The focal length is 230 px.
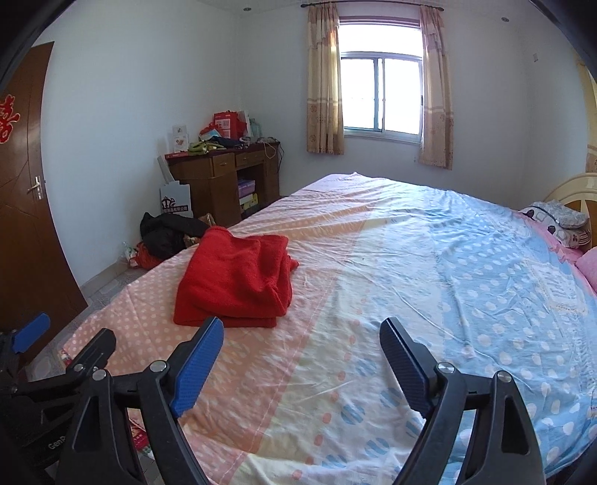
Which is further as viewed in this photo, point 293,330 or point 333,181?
point 333,181

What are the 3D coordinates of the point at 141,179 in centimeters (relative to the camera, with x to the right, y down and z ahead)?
(-129.8, -63.1, 146.1)

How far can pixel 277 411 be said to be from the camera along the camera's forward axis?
23.1 centimetres

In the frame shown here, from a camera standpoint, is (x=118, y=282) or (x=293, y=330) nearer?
(x=293, y=330)

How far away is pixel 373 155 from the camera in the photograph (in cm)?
204.1

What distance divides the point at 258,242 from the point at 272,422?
33.8 cm

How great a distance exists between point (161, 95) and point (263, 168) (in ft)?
4.208

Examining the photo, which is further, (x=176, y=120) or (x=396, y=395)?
(x=176, y=120)

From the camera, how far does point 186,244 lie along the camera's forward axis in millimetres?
1552

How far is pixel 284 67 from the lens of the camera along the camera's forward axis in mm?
1876

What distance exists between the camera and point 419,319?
339mm

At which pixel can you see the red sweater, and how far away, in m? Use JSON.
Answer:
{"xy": [236, 278], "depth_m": 0.367}

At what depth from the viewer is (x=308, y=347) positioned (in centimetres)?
30.8

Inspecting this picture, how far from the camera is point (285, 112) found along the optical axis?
214.8 centimetres

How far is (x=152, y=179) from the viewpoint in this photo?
1.555 metres

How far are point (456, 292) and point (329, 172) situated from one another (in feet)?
7.006

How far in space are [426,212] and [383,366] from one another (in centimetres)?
73.4

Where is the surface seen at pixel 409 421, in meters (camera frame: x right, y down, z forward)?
(0.129, 0.196, 0.196)
